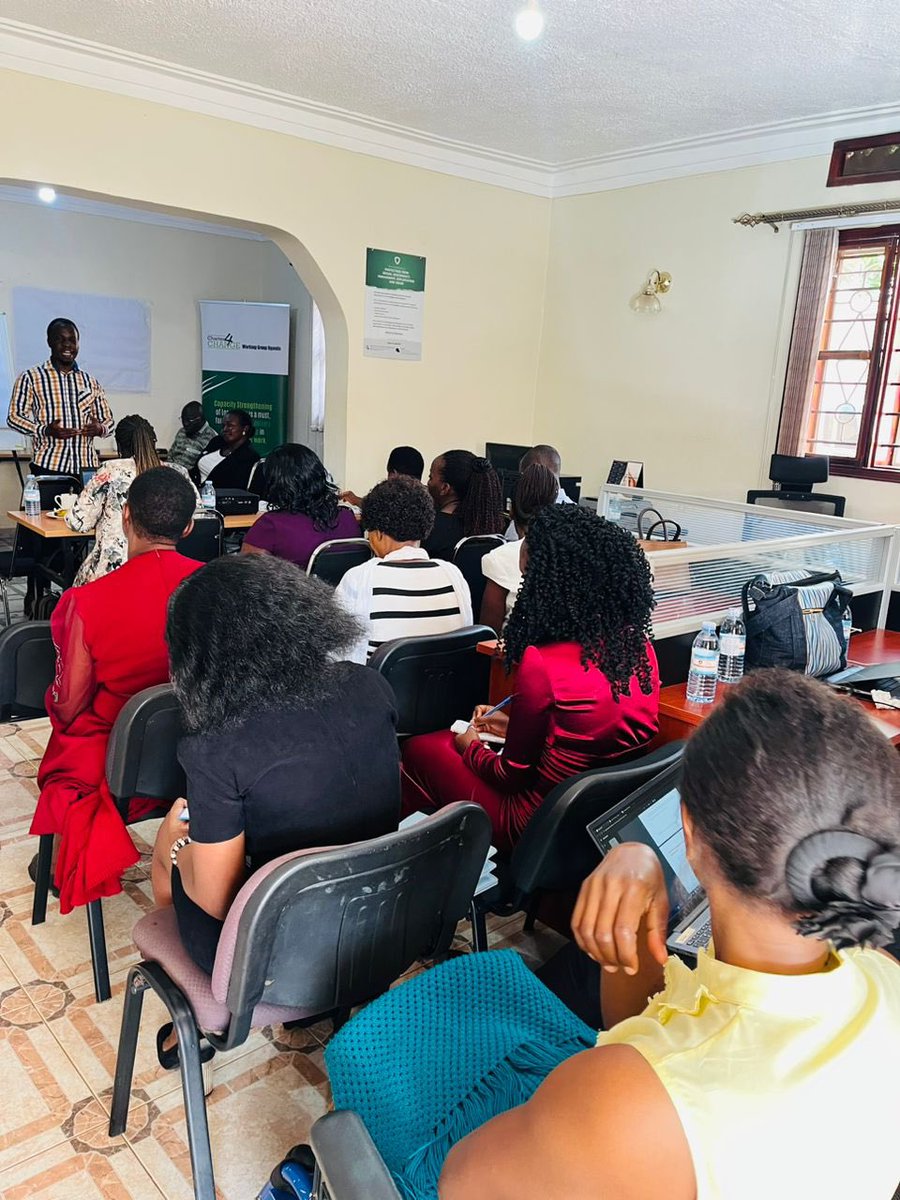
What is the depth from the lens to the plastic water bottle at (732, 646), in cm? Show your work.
Edges: (733, 609), (731, 684)
Actual span across the view ≈ 22.0 cm
Span in pixels = √((733 - 731)² + (684 - 609)²) = 75 px
Focal length ≈ 860 px
Distance = focal length × actual span / span in pixels = 860 × 22.0 / 75 = 252.3 cm
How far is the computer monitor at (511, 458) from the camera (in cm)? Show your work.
Edges: (486, 443), (532, 447)
Actual span across the view ≈ 30.2 cm
Span in pixels = √((532 - 486)² + (447 - 443)²) = 46 px
Distance = focal length × actual span / span in pixels = 860 × 30.2 / 46 = 564.6 cm
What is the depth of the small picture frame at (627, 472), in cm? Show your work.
Edges: (608, 474), (643, 474)
Actual span across the view ≈ 21.6 cm
Span in pixels = 643 - 608 = 35 px
Distance = focal length × actual span / span in pixels = 860 × 21.6 / 35 = 530.7 cm
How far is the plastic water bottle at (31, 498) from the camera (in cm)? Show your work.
Edges: (31, 474), (31, 517)
Actual span across the view ≈ 22.6 cm
Span in pixels = 517 - 474 = 43 px
Distance = focal length × actual span / span in pixels = 860 × 22.6 / 43 = 452.0 cm
